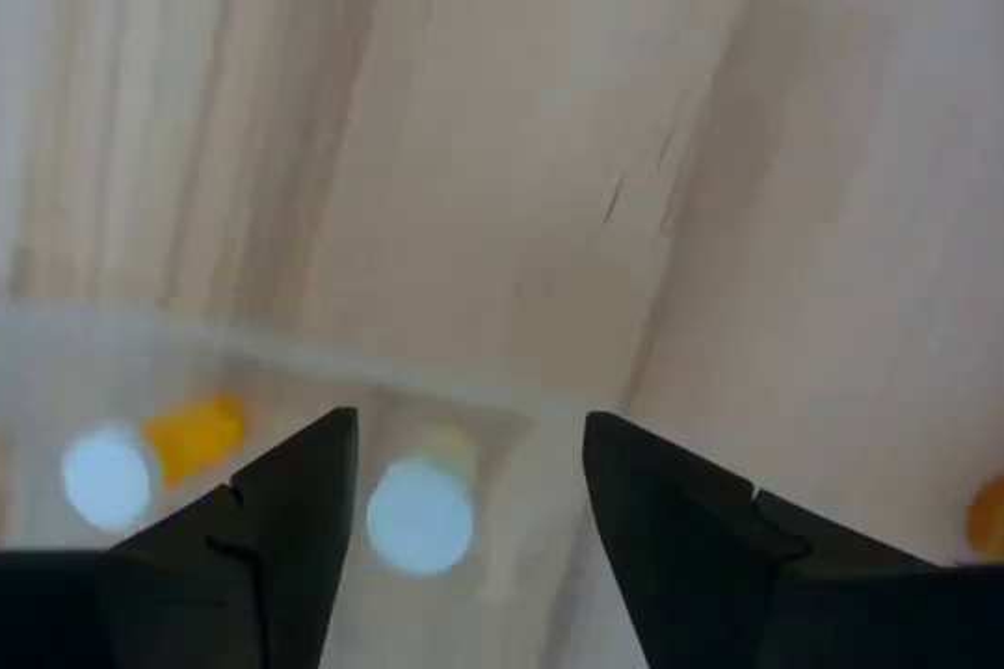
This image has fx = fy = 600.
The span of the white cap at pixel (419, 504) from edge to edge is 1.0 inches.
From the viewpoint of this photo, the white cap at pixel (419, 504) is 5.6 inches away.
